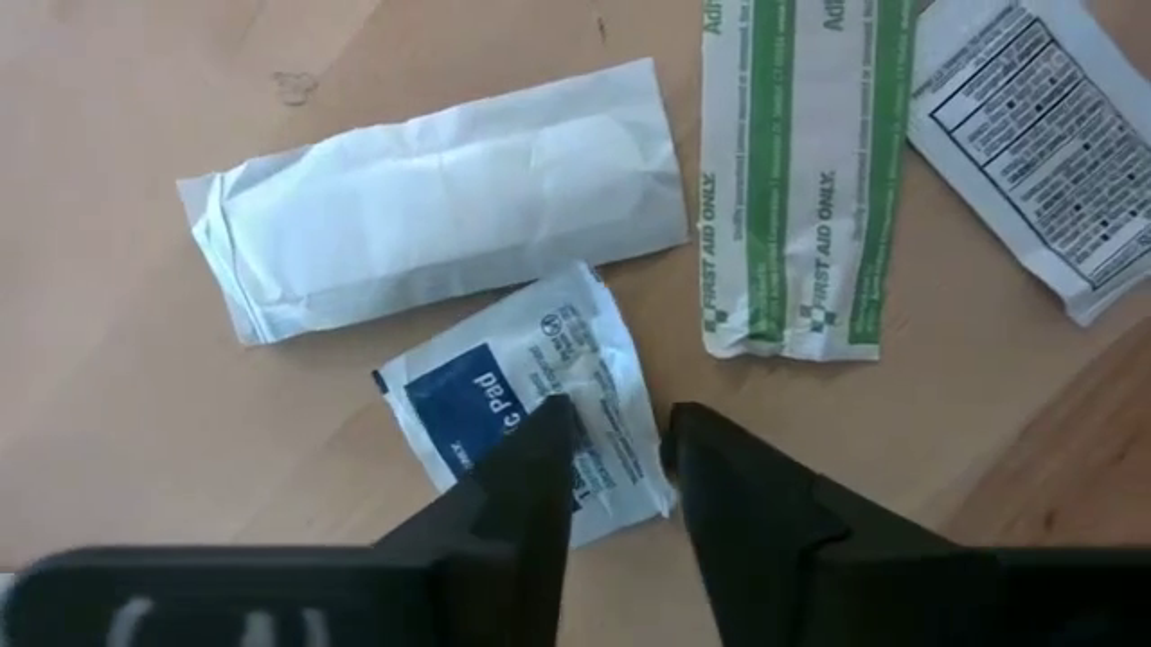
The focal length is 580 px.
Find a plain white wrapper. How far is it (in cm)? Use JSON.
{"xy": [441, 194], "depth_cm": 10.3}
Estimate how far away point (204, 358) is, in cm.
11.2
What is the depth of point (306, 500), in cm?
11.4
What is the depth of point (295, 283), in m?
0.107
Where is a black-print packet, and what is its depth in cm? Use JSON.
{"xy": [1042, 146], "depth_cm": 9.6}
